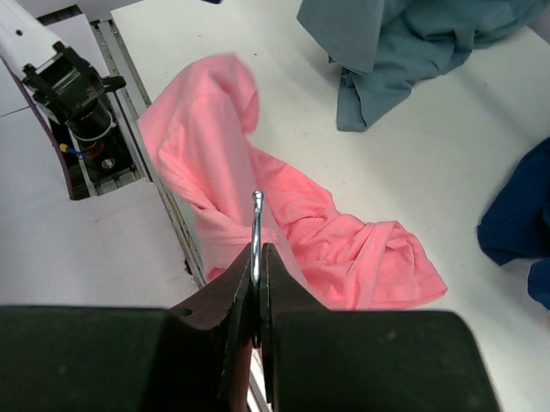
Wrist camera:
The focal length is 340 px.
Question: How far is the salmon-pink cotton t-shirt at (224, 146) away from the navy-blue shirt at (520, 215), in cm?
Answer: about 41.6 cm

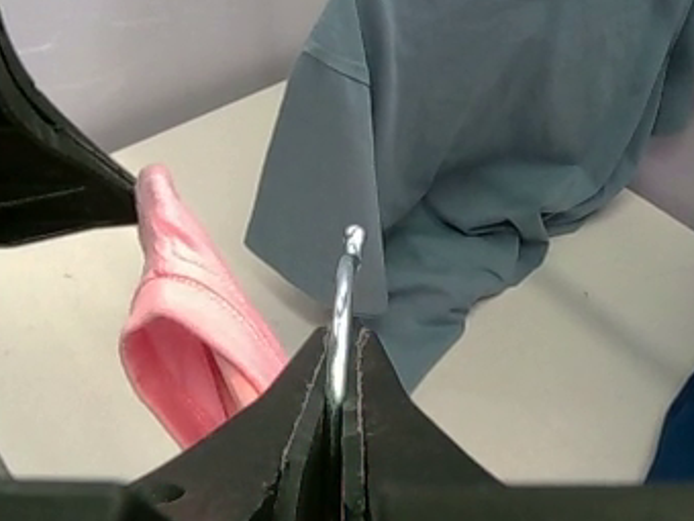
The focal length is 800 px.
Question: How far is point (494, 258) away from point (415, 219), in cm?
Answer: about 9.1 cm

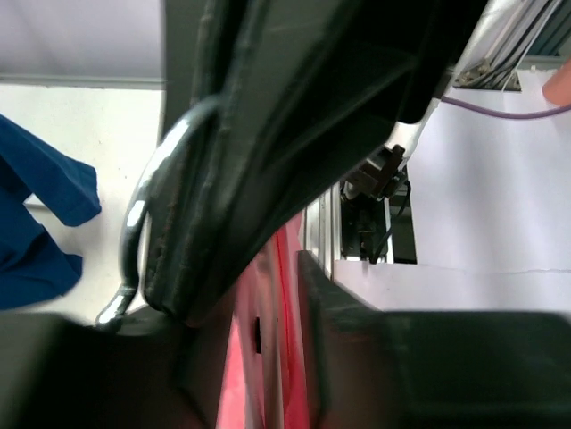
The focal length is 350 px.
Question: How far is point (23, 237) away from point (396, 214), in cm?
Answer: about 52.0 cm

